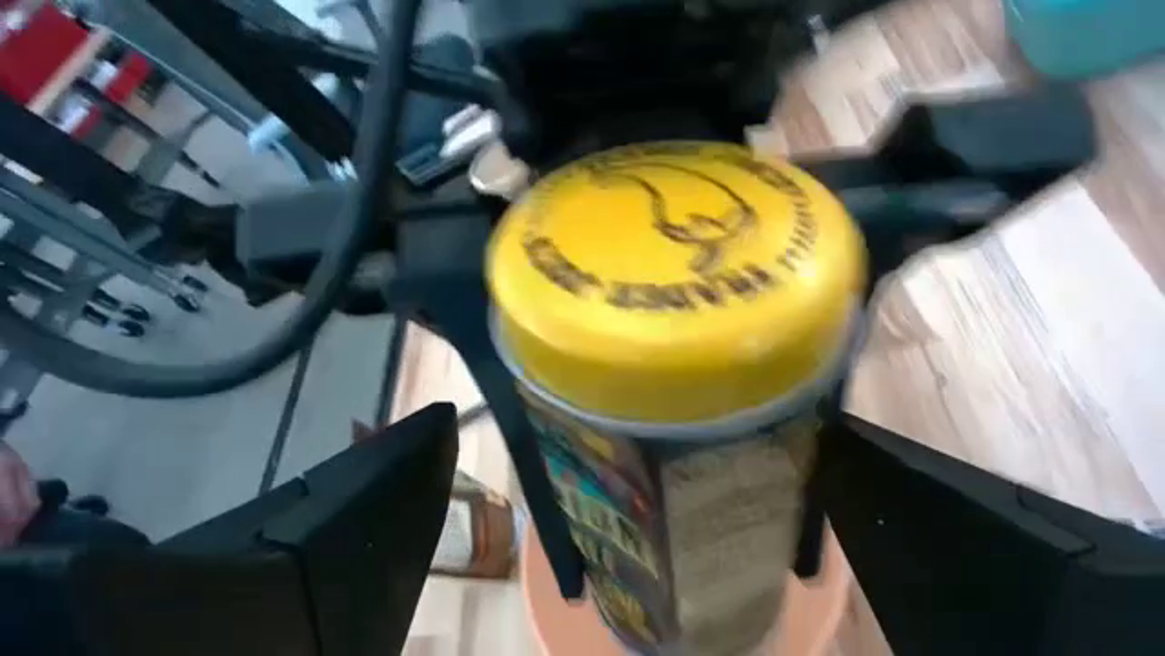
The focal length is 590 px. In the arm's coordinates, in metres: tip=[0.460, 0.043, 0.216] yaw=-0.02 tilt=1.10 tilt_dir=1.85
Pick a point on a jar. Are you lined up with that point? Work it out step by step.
Jar: pixel (678, 365)
Going straight down, the gripper lands at: (639, 431)
Offset right in the picture ≈ 0.022 m
Offset up in the picture ≈ -0.017 m, ignoring height (the point only appears above the landing spot because of the viewpoint)
Picture right, in the arm's axes = (cos(yaw), sin(yaw)) = (cos(-0.02), sin(-0.02)) = (1.000, -0.020)
Picture up, in the arm's axes = (-sin(yaw), cos(yaw)) = (0.020, 1.000)
Move = offset right × picture right + offset up × picture up = 0.022 × (1.000, -0.020) + (-0.017) × (0.020, 1.000) = (0.022, -0.017) m
Target = tip + move = (0.460, 0.043) + (0.022, -0.017) = (0.482, 0.026) m
Length of the move = √(0.022² + (-0.017)²) = 0.028 m
Lined up (within 0.02 m)? 0.028 ≥ 0.02, so no
